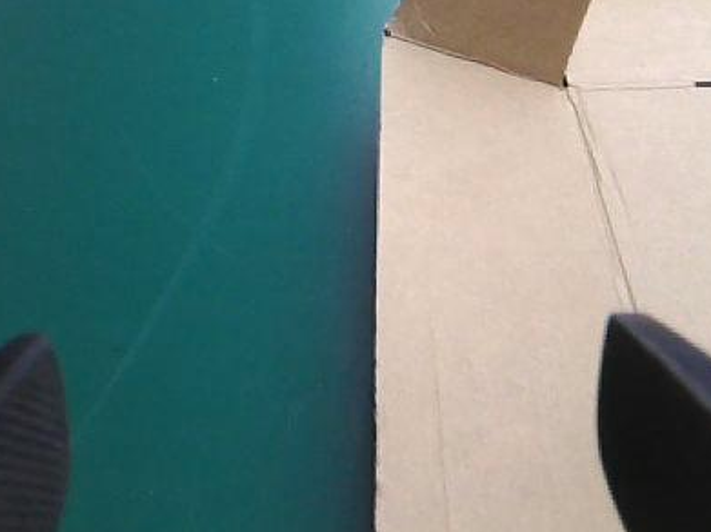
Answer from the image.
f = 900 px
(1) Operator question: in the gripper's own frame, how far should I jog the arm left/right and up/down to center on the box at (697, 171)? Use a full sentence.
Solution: To center the box at (697, 171) on the tool axis, the gripper moves 16.4 centimetres to the right and 7.4 centimetres down.
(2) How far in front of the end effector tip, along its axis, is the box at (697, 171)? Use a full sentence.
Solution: The gripper's remaining advance to be level with the box at (697, 171) is 26.1 centimetres.
